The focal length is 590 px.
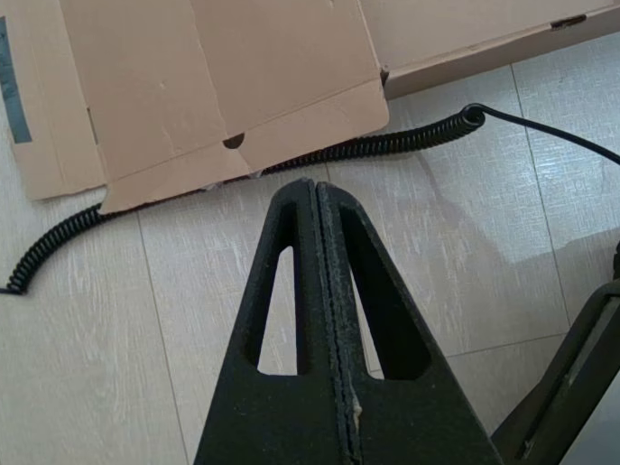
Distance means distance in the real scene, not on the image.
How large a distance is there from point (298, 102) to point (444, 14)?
0.20 m

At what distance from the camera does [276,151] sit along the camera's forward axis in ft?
1.82

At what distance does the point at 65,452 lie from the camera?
645 millimetres

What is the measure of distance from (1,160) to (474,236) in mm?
532

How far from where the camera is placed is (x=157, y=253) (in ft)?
2.11

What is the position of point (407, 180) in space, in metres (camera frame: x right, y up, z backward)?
(0.102, 0.056, -0.637)

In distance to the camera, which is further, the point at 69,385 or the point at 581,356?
the point at 69,385

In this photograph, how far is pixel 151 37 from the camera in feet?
1.99

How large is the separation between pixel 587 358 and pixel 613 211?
292 mm

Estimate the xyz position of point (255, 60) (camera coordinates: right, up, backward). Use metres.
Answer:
(-0.053, 0.165, -0.562)

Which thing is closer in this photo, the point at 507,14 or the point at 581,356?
the point at 581,356

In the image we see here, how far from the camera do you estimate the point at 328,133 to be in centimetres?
53.0

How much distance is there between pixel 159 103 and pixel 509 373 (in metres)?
0.46

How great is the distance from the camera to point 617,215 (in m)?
0.63

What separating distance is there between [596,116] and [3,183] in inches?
25.58

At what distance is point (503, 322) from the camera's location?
0.63 m

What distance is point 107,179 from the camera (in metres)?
0.64

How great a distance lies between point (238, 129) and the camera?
0.58m

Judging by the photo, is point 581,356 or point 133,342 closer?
point 581,356

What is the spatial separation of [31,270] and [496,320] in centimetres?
50.8

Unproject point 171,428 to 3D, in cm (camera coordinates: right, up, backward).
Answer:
(-15.4, -21.6, -64.1)
